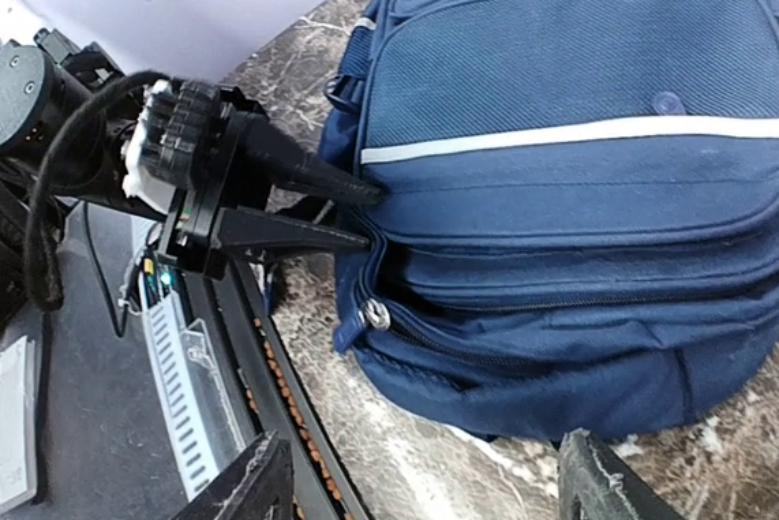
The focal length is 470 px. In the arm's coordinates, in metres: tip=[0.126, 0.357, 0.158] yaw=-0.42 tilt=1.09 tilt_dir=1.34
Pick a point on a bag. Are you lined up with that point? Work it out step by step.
Bag: pixel (587, 89)
Spot straight below the gripper: (528, 479)
Offset right in the picture ≈ 0.063 m
Offset up in the picture ≈ 0.158 m
Picture right, in the arm's axes = (cos(yaw), sin(yaw)) = (cos(-0.42), sin(-0.42)) = (0.913, -0.408)
Picture up, in the arm's axes = (-sin(yaw), cos(yaw)) = (0.408, 0.913)
Move = offset right × picture right + offset up × picture up = 0.063 × (0.913, -0.408) + 0.158 × (0.408, 0.913) = (0.122, 0.119) m
Goal = tip + move = (0.126, 0.357) + (0.122, 0.119) = (0.248, 0.476) m
Distance to move = √(0.122² + 0.119²) = 0.170 m
Lined up (within 0.02 m)? 0.170 ≥ 0.02, so no
